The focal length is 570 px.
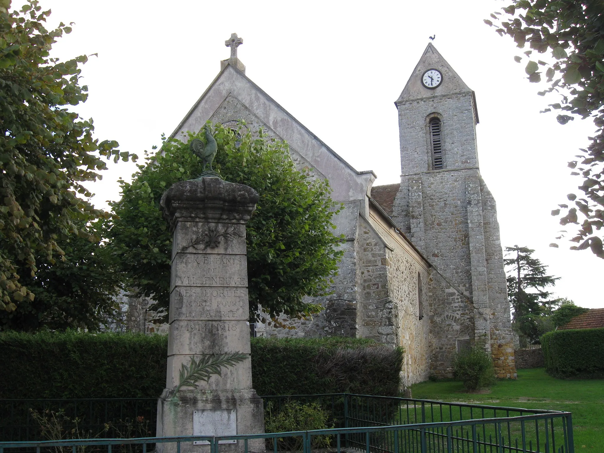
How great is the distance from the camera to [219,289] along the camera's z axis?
19.9 ft

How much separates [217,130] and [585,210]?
9.34 meters

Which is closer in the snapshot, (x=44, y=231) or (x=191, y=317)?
(x=191, y=317)

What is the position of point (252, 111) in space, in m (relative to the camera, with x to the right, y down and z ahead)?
(-1.46, -3.39, 17.03)

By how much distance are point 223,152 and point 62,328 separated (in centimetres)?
551

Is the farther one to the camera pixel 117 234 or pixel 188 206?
pixel 117 234

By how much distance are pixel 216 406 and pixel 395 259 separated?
526 inches

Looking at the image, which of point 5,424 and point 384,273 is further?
point 384,273

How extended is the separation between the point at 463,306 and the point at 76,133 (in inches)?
753

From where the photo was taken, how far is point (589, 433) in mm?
8867

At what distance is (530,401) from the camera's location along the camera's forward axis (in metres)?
13.9

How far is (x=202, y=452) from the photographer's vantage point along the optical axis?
5.54 meters

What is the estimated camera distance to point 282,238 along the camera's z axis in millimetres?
12086

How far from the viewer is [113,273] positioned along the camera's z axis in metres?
12.9

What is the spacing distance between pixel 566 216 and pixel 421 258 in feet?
60.6

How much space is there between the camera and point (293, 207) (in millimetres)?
12086

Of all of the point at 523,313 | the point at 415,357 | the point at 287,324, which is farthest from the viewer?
the point at 523,313

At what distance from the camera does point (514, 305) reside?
41344 millimetres

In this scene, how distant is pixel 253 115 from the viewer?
1703 cm

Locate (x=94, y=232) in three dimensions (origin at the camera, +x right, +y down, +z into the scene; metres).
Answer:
(-4.65, 0.13, 12.91)

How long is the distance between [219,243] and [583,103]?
373 centimetres

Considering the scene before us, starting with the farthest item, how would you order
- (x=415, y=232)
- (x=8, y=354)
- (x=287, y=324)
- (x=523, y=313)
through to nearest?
(x=523, y=313) > (x=415, y=232) > (x=287, y=324) > (x=8, y=354)

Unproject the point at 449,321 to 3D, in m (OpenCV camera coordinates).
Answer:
(5.97, 3.81, 23.20)
